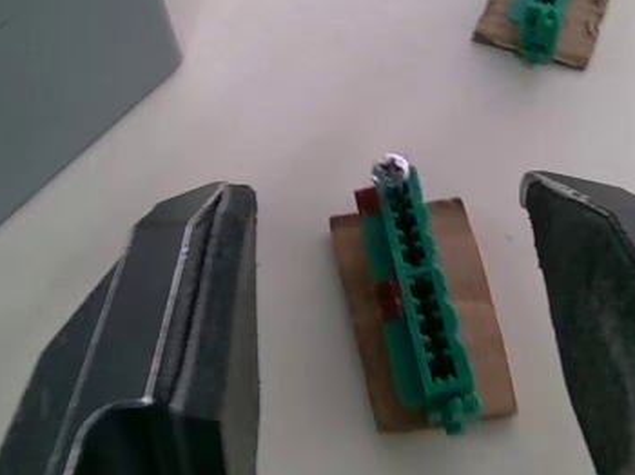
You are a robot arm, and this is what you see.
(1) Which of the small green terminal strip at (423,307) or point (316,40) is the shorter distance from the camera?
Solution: The small green terminal strip at (423,307).
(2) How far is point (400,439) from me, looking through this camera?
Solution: Approx. 12.2 cm.
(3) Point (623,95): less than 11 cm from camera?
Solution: Nope.
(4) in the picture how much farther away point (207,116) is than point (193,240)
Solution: Approx. 8.7 cm.
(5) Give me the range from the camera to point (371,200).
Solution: Approx. 13.6 cm.
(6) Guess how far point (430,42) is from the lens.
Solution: Approx. 16.5 cm.
